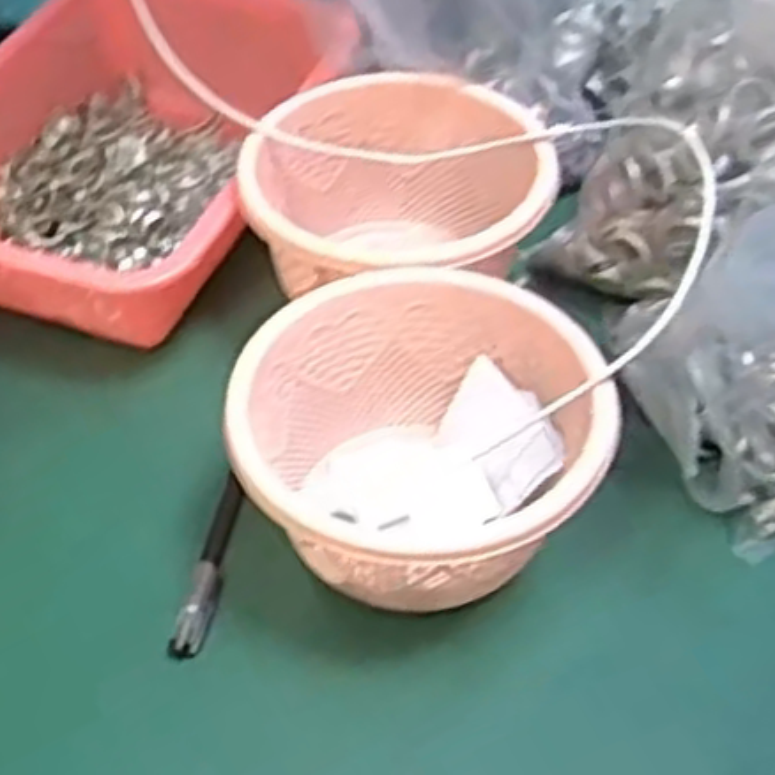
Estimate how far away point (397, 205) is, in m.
0.55
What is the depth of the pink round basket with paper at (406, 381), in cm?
49.2
